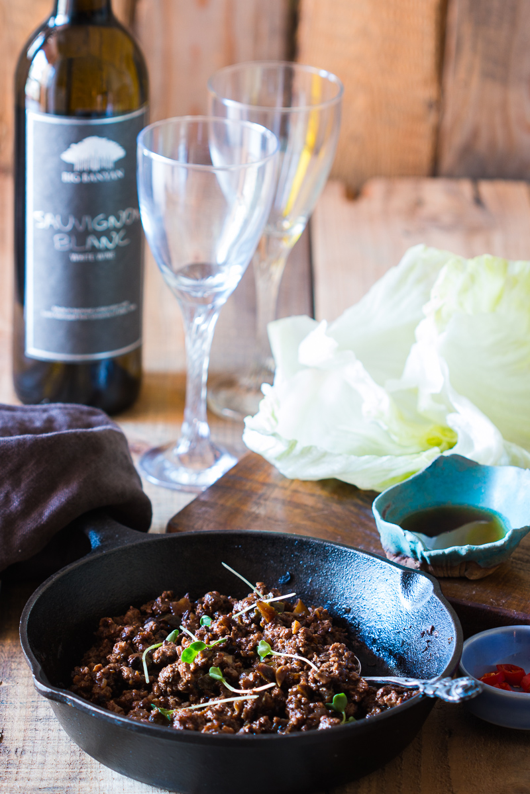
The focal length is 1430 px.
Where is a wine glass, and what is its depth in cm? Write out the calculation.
Location: (201, 255)
Edges: (185, 487), (211, 119)
Size in the image = √((211 − 185)² + (487 − 119)²) = 369 px
Actual size ≈ 20.7 cm
Distance = focal length × actual size / size in the image = 1430 × 20.7 / 369 = 80.2 cm
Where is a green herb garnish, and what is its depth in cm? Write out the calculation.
Location: (201, 704)
Edges: (151, 707), (257, 695)
Size in the image = √((257 − 151)² + (707 − 695)²) = 107 px
Actual size ≈ 4.4 cm
Distance = focal length × actual size / size in the image = 1430 × 4.4 / 107 = 58.8 cm
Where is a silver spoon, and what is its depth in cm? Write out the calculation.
Location: (435, 687)
Edges: (364, 679), (481, 690)
Size in the image = √((481 − 364)² + (690 − 679)²) = 118 px
Actual size ≈ 4.6 cm
Distance = focal length × actual size / size in the image = 1430 × 4.6 / 118 = 55.7 cm
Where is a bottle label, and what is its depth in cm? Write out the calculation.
Location: (82, 237)
Edges: (82, 120), (82, 360)
Size in the image = 360 − 120 = 240 px
Actual size ≈ 14.5 cm
Distance = focal length × actual size / size in the image = 1430 × 14.5 / 240 = 86.4 cm
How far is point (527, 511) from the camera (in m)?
0.72
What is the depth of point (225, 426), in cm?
94.2
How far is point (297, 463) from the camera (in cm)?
79.8
